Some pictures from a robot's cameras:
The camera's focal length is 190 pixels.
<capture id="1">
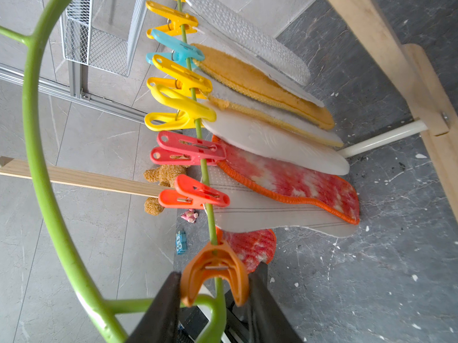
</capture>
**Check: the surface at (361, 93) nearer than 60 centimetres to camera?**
yes

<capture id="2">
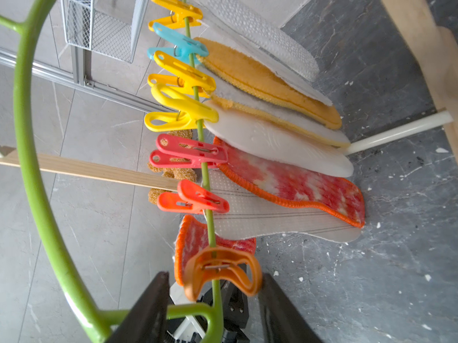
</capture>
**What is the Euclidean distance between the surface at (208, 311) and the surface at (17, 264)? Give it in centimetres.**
75.9 centimetres

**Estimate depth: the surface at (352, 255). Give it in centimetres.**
28.9 centimetres

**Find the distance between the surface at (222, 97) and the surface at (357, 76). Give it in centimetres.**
27.0 centimetres

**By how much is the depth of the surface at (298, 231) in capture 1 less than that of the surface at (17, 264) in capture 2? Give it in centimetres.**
15.5 centimetres

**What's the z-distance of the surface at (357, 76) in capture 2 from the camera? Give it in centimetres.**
32.2 centimetres

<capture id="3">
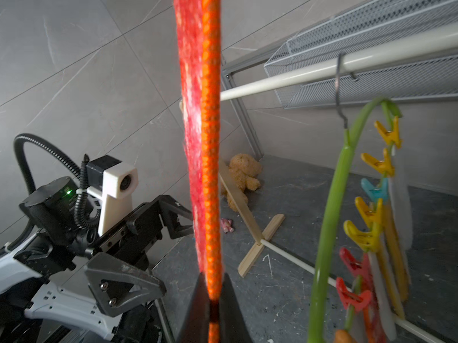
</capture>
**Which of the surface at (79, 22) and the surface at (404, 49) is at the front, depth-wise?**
the surface at (404, 49)

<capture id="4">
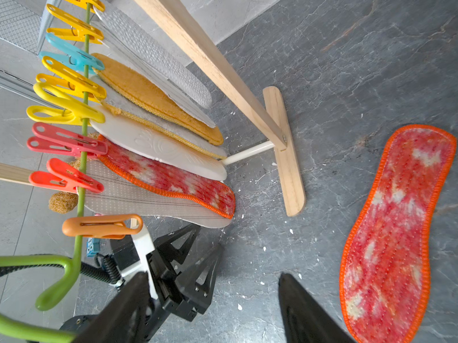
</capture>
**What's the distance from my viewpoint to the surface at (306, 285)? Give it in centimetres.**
27.5 centimetres

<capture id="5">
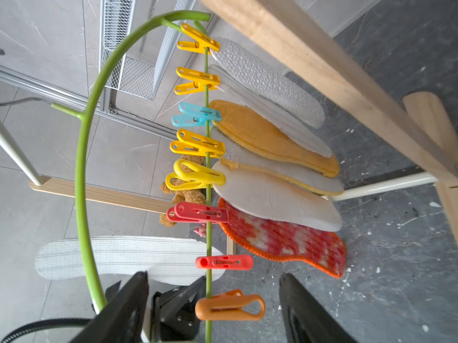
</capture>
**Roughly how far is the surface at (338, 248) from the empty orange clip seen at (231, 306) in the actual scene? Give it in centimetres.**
21.1 centimetres

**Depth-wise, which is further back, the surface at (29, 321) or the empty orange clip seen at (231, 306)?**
the surface at (29, 321)

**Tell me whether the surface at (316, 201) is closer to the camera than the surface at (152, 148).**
yes

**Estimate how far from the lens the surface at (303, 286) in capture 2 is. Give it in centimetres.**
33.6 centimetres

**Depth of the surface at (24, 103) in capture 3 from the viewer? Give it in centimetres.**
51.5 centimetres

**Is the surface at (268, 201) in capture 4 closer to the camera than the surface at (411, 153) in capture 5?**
no

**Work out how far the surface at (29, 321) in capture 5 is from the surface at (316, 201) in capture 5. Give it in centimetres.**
84.3 centimetres

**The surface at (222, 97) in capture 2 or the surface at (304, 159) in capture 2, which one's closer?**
the surface at (222, 97) in capture 2

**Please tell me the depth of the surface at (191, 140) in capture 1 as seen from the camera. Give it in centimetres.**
13.7 centimetres

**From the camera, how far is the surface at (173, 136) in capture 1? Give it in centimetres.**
12.6 centimetres

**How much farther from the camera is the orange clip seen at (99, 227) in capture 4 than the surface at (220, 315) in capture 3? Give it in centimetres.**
7.9 centimetres

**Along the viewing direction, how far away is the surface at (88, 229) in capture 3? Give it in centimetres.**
21.8 centimetres

